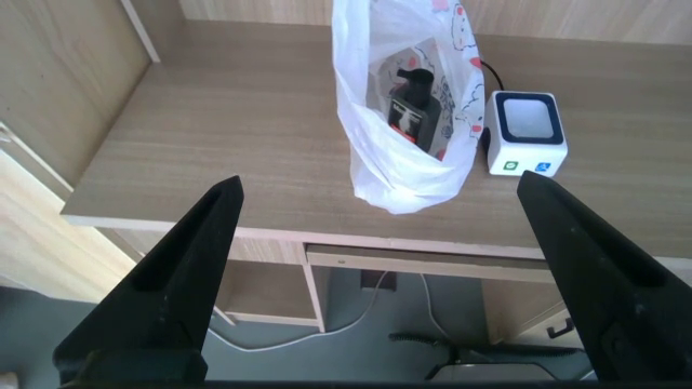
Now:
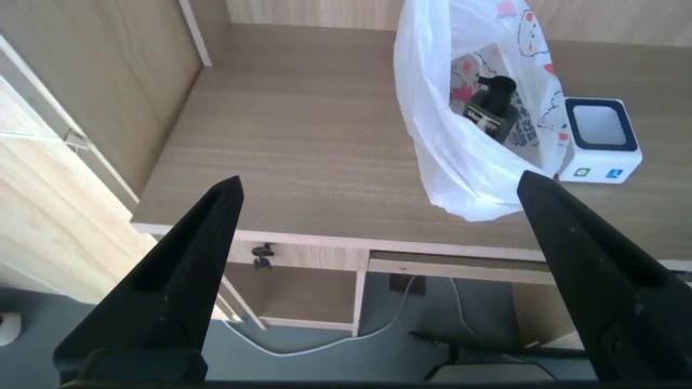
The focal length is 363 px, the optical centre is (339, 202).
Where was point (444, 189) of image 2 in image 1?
[365, 181]
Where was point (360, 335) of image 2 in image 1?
[328, 331]
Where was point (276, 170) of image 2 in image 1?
[210, 163]
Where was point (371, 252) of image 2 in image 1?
[305, 245]
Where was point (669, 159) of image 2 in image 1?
[605, 153]
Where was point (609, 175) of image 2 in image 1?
[538, 168]
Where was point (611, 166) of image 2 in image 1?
[539, 160]
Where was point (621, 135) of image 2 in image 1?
[549, 129]
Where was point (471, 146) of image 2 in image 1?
[377, 138]
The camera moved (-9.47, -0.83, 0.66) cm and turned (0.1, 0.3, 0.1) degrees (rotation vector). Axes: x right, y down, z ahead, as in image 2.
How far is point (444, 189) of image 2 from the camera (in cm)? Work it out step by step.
Match in image 1: (365, 181)
Lens distortion: small
Corrected for the turn = (365, 181) rotated by (-0.1, -0.3, -0.1) degrees = (363, 182)
Disparity in x = 363 − 444 = -81 px
Pixels from centre = 363 − 339 = 24 px
Depth = (focal length × move right − pixels from centre × move ahead) ÷ disparity = (363 × (-9.47) − 24 × 0.66) ÷ (-81) = (-3437.61 − 15.84) ÷ (-81) = -3453.45 ÷ (-81) = 42.6 cm
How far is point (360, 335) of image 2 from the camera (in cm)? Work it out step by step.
Match in image 1: (328, 331)
Lens distortion: small
Corrected for the turn = (328, 331) rotated by (-0.1, -0.3, -0.1) degrees = (326, 332)
Disparity in x = 326 − 360 = -34 px
Pixels from centre = 326 − 339 = -13 px
Depth = (focal length × move right − pixels from centre × move ahead) ÷ disparity = (363 × (-9.47) − (-13) × 0.66) ÷ (-34) = (-3437.61 − (-8.58)) ÷ (-34) = -3429.03 ÷ (-34) = 100.9 cm
